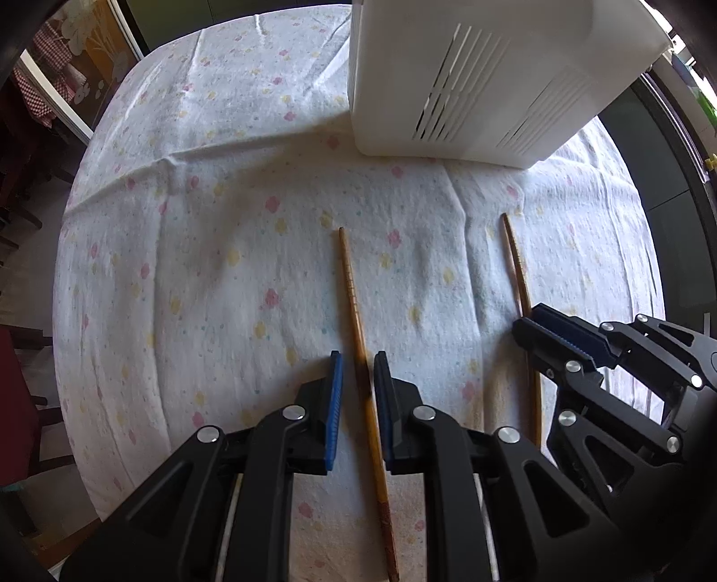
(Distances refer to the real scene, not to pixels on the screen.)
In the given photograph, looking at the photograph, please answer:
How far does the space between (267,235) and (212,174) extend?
5.9cm

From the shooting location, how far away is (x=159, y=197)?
134 mm

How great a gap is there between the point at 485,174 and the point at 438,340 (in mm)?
109

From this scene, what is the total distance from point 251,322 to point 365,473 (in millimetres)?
97

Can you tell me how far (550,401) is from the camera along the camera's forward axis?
0.133 meters

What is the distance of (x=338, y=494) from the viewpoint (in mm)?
117

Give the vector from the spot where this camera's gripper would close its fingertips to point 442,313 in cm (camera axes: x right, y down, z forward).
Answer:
(4.4, -2.4, 0.5)

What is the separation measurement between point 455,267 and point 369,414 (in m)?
0.087

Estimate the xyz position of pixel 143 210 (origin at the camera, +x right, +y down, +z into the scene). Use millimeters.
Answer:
(-136, -53, 132)

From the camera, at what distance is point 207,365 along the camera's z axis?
12.3 centimetres

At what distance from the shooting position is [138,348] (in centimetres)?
12.0

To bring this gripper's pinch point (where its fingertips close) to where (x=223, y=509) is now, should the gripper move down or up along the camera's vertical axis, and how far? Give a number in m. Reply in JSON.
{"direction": "down", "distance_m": 0.025}

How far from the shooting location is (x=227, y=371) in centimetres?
12.3

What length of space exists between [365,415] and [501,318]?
90 mm

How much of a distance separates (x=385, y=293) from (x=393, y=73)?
0.336 ft

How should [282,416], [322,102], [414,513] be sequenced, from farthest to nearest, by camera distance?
[322,102], [414,513], [282,416]

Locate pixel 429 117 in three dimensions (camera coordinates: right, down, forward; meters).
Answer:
(0.036, -0.087, 0.113)

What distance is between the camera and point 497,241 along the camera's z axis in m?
0.145

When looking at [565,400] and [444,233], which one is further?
[444,233]

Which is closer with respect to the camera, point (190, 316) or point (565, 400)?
point (565, 400)

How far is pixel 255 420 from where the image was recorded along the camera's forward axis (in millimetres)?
121

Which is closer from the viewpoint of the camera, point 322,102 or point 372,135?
point 372,135

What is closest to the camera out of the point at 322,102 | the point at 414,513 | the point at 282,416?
the point at 282,416

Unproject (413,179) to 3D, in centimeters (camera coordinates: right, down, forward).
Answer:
(3.3, -6.5, 14.6)

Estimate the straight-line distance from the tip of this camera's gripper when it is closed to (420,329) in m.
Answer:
0.036

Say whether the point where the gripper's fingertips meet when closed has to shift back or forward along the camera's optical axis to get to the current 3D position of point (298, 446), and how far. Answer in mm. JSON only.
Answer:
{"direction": "back", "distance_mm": 60}

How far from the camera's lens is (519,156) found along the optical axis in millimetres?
141
